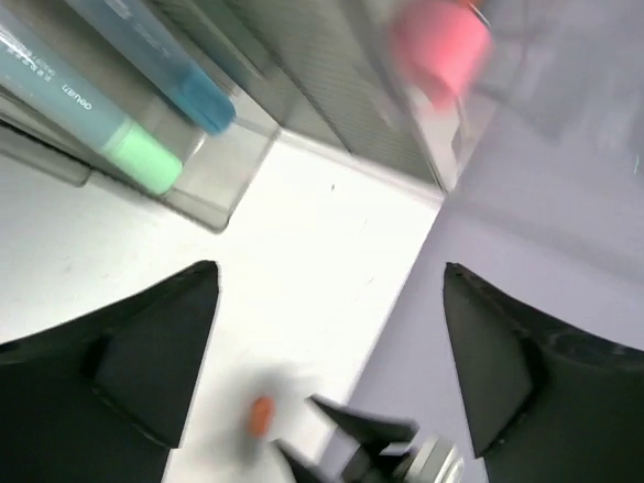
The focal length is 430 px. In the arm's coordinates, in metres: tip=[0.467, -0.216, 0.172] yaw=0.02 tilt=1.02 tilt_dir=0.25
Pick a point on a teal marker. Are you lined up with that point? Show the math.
Teal marker: at (77, 109)
Going straight down, the gripper lands at: (83, 156)
Offset right in the image ≈ 0.000 m
Offset up in the image ≈ 0.029 m
Image right, in the arm's axes = (cos(yaw), sin(yaw)) = (cos(0.02), sin(0.02)) = (1.000, 0.020)
Image up, in the arm's axes = (-sin(yaw), cos(yaw)) = (-0.020, 1.000)
Move = offset right × image right + offset up × image up = 0.000 × (1.000, 0.020) + 0.029 × (-0.020, 1.000) = (-0.001, 0.029) m
Goal = tip + move = (0.467, -0.216) + (-0.001, 0.029) = (0.466, -0.187) m
Distance to move = √((-0.001)² + 0.029²) = 0.029 m
Lined up (within 0.02 m)? 0.029 ≥ 0.02, so no
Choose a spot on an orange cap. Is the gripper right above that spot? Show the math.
Orange cap: at (260, 417)
Going straight down, the gripper lands at: (83, 156)
Offset right in the image ≈ 0.057 m
Offset up in the image ≈ -0.361 m
Image right, in the arm's axes = (cos(yaw), sin(yaw)) = (cos(0.02), sin(0.02)) = (1.000, 0.020)
Image up, in the arm's axes = (-sin(yaw), cos(yaw)) = (-0.020, 1.000)
Move = offset right × image right + offset up × image up = 0.057 × (1.000, 0.020) + (-0.361) × (-0.020, 1.000) = (0.064, -0.360) m
Goal = tip + move = (0.467, -0.216) + (0.064, -0.360) = (0.531, -0.576) m
Distance to move = √(0.064² + (-0.360)²) = 0.366 m
Lined up (within 0.02 m)? 0.366 ≥ 0.02, so no
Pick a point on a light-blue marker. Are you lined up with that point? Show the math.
Light-blue marker: at (132, 43)
Going straight down, the gripper lands at: (83, 156)
Offset right in the image ≈ 0.034 m
Offset up in the image ≈ 0.047 m
Image right, in the arm's axes = (cos(yaw), sin(yaw)) = (cos(0.02), sin(0.02)) = (1.000, 0.020)
Image up, in the arm's axes = (-sin(yaw), cos(yaw)) = (-0.020, 1.000)
Move = offset right × image right + offset up × image up = 0.034 × (1.000, 0.020) + 0.047 × (-0.020, 1.000) = (0.033, 0.048) m
Goal = tip + move = (0.467, -0.216) + (0.033, 0.048) = (0.500, -0.168) m
Distance to move = √(0.033² + 0.048²) = 0.058 m
Lined up (within 0.02 m)? 0.058 ≥ 0.02, so no
